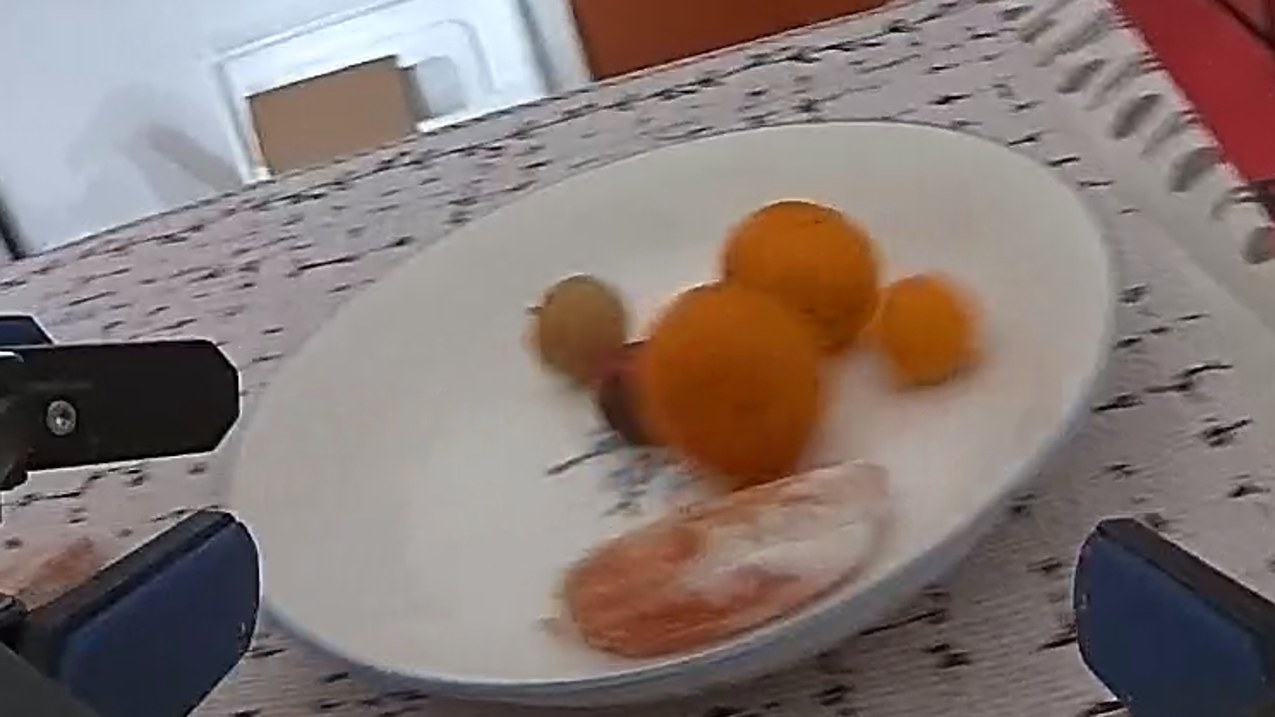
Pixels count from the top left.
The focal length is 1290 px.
(1) For a two-finger grasp, how wide is the small orange at column 731, row 367?
Solution: Approximately 4.1 cm
(2) Camera distance of the small orange at column 731, row 367?
Solution: Approximately 27.1 cm
(3) In this picture, how far from the camera is the white plate at column 417, row 482?
Solution: Approximately 30.7 cm
(4) If you stretched a string from the small orange at column 731, row 367 straight to the white plate at column 417, row 482, how long would it be?
Solution: Approximately 9.0 cm
